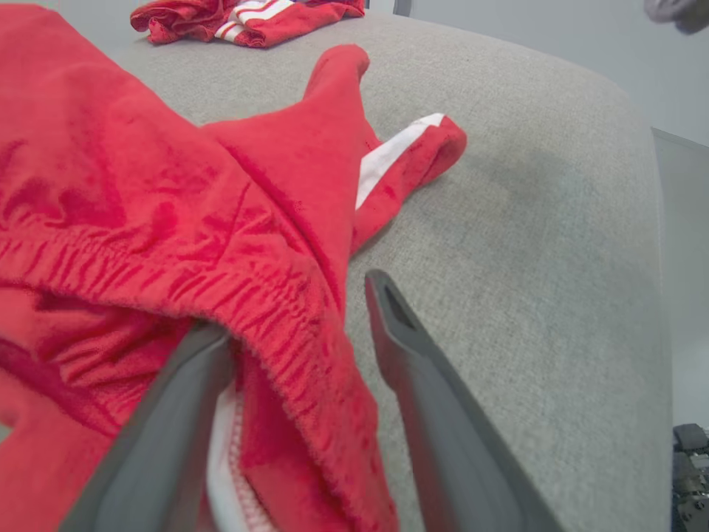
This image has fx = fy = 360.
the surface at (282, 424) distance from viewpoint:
9.1 cm.
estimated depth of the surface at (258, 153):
12.9 cm.
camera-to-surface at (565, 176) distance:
22.8 cm.
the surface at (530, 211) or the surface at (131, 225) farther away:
The surface at (530, 211).
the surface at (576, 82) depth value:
32.2 cm.
